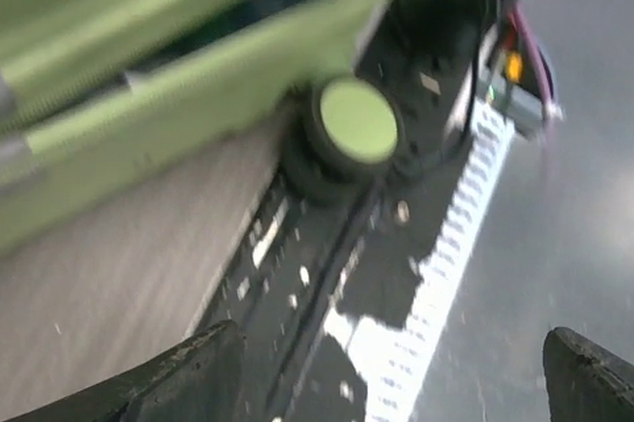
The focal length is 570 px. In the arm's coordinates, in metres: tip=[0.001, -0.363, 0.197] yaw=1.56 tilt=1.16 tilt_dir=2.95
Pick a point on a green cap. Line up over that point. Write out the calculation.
Green cap: at (355, 120)
Spot straight below the gripper: (271, 379)
Error right in the image ≈ 0.025 m
Error up in the image ≈ 0.129 m
Image right, in the arm's axes = (cos(yaw), sin(yaw)) = (cos(1.56), sin(1.56)) = (0.011, 1.000)
Image up, in the arm's axes = (-sin(yaw), cos(yaw)) = (-1.000, 0.011)
Move = error right * image right + error up * image up = 0.025 * (0.011, 1.000) + 0.129 * (-1.000, 0.011) = (-0.129, 0.026) m
Goal = tip + move = (0.001, -0.363) + (-0.129, 0.026) = (-0.128, -0.337) m
Distance to move = sqrt((-0.129)^2 + 0.026^2) = 0.132 m
Lined up to begin with (within 0.02 m)? 0.132 >= 0.02, so no
